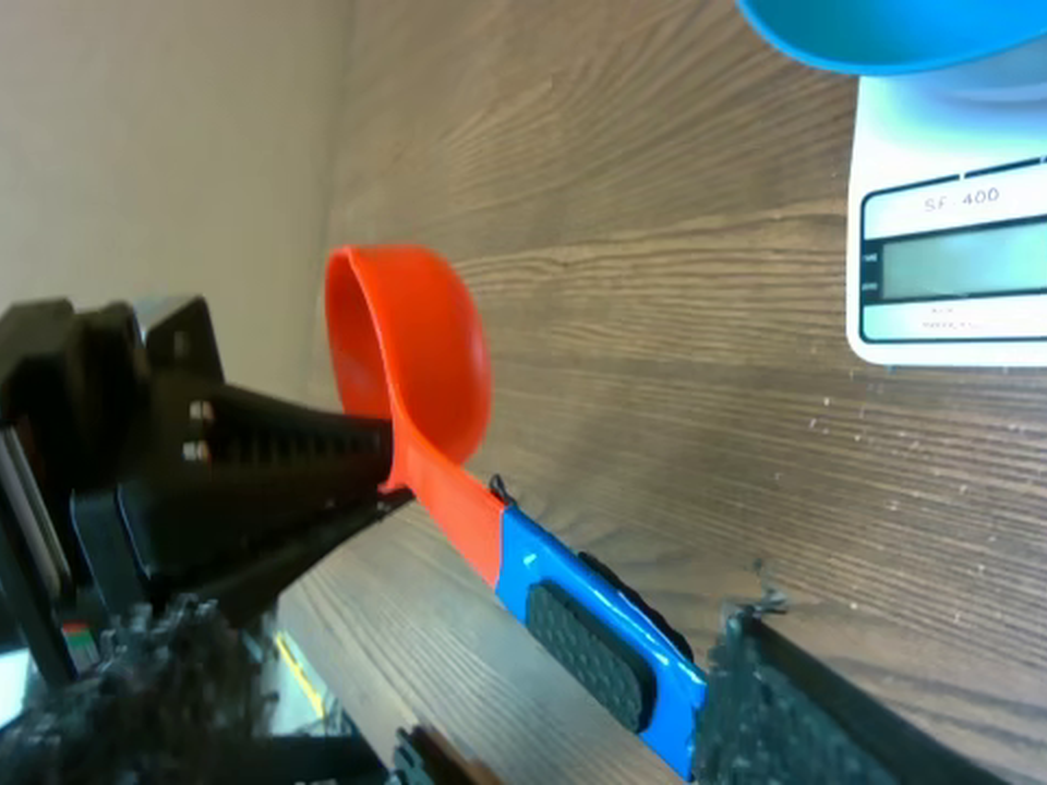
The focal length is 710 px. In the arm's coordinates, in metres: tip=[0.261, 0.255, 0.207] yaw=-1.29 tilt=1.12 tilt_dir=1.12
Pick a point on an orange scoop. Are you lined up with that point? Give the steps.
Orange scoop: pixel (411, 363)
Spot straight below the gripper: (561, 641)
Offset right in the image ≈ -0.055 m
Offset up in the image ≈ 0.054 m
Image right, in the arm's axes = (cos(yaw), sin(yaw)) = (cos(-1.29), sin(-1.29)) = (0.277, -0.961)
Image up, in the arm's axes = (-sin(yaw), cos(yaw)) = (0.961, 0.277)
Move = offset right · image right + offset up · image up = -0.055 · (0.277, -0.961) + 0.054 · (0.961, 0.277) = (0.037, 0.068) m
Target = tip + move = (0.261, 0.255) + (0.037, 0.068) = (0.298, 0.323) m
Distance to move = √(0.037² + 0.068²) = 0.077 m
Lined up (within 0.02 m)? 0.077 ≥ 0.02, so no
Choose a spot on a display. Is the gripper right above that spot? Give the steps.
Display: pixel (993, 260)
Spot straight below the gripper: (561, 641)
Offset right in the image ≈ -0.005 m (as if seen from straight overhead; perspective puts the point's pixel right of the landing spot)
Offset up in the image ≈ 0.103 m
Image right, in the arm's axes = (cos(yaw), sin(yaw)) = (cos(-1.29), sin(-1.29)) = (0.277, -0.961)
Image up, in the arm's axes = (-sin(yaw), cos(yaw)) = (0.961, 0.277)
Move = offset right · image right + offset up · image up = -0.005 · (0.277, -0.961) + 0.103 · (0.961, 0.277) = (0.098, 0.033) m
Target = tip + move = (0.261, 0.255) + (0.098, 0.033) = (0.359, 0.288) m
Distance to move = √(0.098² + 0.033²) = 0.103 m
Lined up (within 0.02 m)? 0.103 ≥ 0.02, so no
